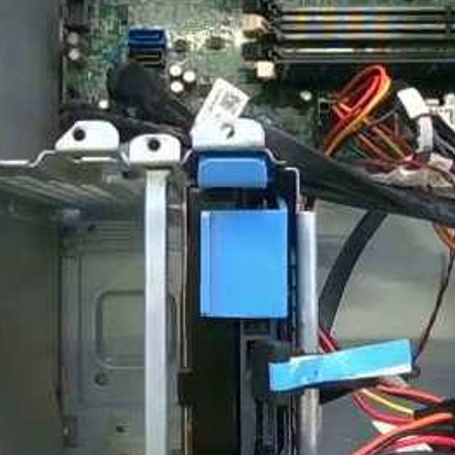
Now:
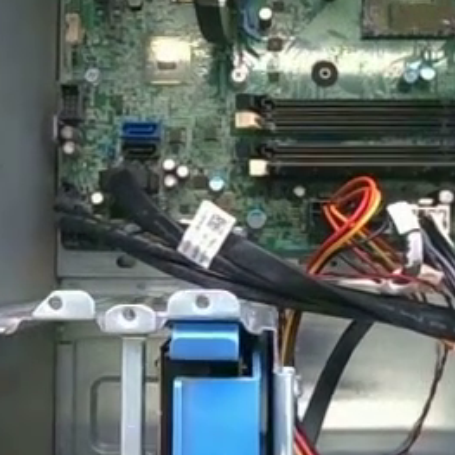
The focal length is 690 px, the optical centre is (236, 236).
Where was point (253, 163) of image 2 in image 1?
[260, 65]
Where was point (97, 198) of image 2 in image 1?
[104, 104]
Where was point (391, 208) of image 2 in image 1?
[401, 93]
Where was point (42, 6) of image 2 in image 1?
out of view
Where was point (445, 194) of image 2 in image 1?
[450, 97]
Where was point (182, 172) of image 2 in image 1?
[189, 77]
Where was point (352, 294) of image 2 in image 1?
[365, 178]
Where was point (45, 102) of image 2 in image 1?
[51, 6]
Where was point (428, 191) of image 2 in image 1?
[434, 94]
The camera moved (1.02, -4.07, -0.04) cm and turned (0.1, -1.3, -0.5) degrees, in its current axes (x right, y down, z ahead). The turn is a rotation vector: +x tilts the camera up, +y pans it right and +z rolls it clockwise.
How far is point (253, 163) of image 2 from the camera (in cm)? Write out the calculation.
Match in image 1: (260, 65)
Lens distortion: small
Corrected for the turn = (260, 65) rotated by (-0.1, 1.3, 0.5) degrees = (277, 66)
Disparity in y = 66 − 163 = -97 px
Pixels from centre = 66 − 236 = -170 px
Depth = (focal length × move down − pixels from centre × move ahead) ÷ disparity = (690 × (-4.07) − (-170) × (-0.04)) ÷ (-97) = (-2808.3 − 6.8) ÷ (-97) = -2815.1 ÷ (-97) = 29.0 cm
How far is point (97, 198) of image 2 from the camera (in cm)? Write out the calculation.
Match in image 1: (104, 104)
Lens distortion: small
Corrected for the turn = (104, 104) rotated by (-0.1, 1.3, 0.5) degrees = (121, 105)
Disparity in y = 105 − 198 = -93 px
Pixels from centre = 105 − 236 = -131 px
Depth = (focal length × move down − pixels from centre × move ahead) ÷ disparity = (690 × (-4.07) − (-131) × (-0.04)) ÷ (-93) = (-2808.3 − 5.24) ÷ (-93) = -2813.54 ÷ (-93) = 30.3 cm
